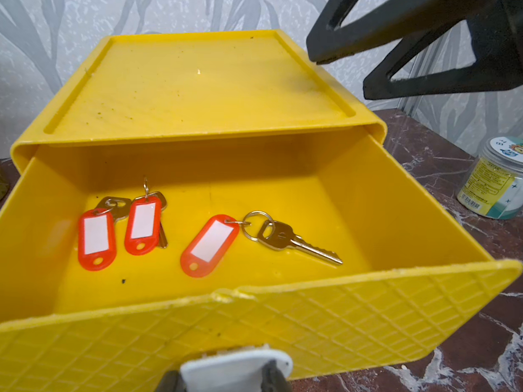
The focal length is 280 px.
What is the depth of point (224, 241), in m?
0.172
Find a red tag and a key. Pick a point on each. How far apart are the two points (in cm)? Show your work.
Red tag: at (208, 247), depth ~ 16.9 cm
Key: at (281, 240), depth ~ 17.3 cm
Offset in the image plane ~ 4.4 cm
Depth offset = 17.3 - 16.9 = 0.4 cm
Straight-line distance = sqrt(offset in the image plane**2 + depth offset**2) = sqrt(4.4**2 + 0.4**2) = 4.4 cm
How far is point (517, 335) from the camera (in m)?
0.301
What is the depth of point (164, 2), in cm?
50.5
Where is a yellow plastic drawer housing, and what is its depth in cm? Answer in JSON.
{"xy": [214, 114], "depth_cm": 16.1}
